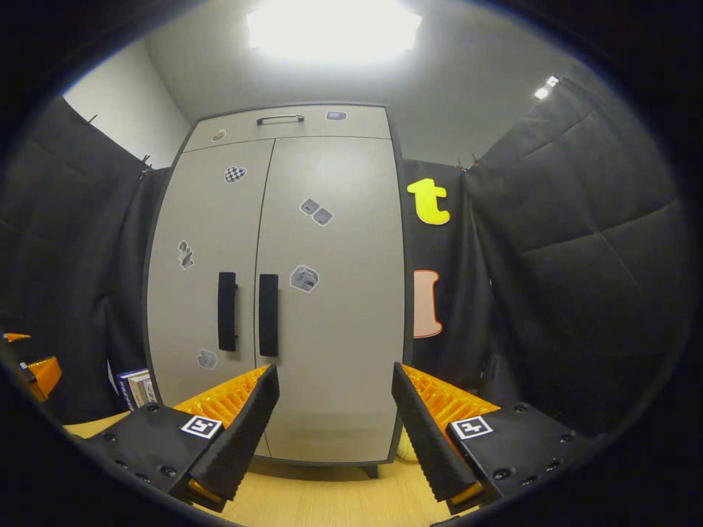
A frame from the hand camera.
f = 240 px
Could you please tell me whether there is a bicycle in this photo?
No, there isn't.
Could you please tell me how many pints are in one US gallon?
Eight pints.
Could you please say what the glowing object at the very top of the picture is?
It is a bright ceiling light.
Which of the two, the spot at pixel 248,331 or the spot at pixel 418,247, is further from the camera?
The spot at pixel 418,247.
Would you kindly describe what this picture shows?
A wide-angle view from a gripper with black and orange fingers shows a tall, pale cabinet standing on a wood-look floor, with dark cloth hanging on both sides.
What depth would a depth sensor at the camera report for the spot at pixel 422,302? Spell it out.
Nine hundred seventy-eight millimetres.
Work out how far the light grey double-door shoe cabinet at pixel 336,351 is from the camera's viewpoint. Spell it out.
Three hundred fifty-eight millimetres.
